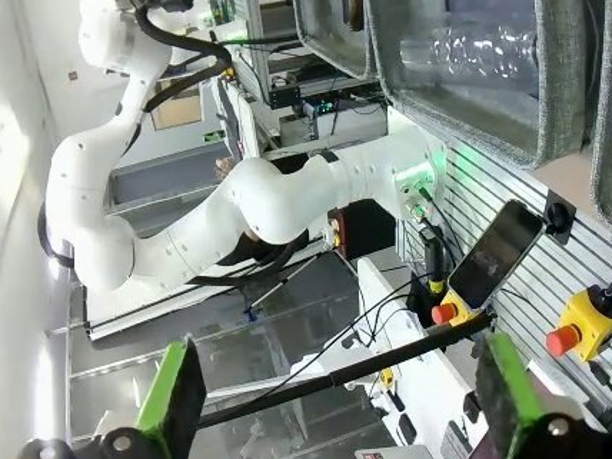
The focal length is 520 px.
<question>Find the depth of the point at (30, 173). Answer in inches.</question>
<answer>approx. 163.1 inches</answer>
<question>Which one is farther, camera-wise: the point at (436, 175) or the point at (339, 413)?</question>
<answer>the point at (339, 413)</answer>
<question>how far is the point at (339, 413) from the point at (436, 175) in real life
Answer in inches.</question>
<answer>approx. 100.9 inches</answer>
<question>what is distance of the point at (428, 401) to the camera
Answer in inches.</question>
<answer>approx. 43.5 inches</answer>
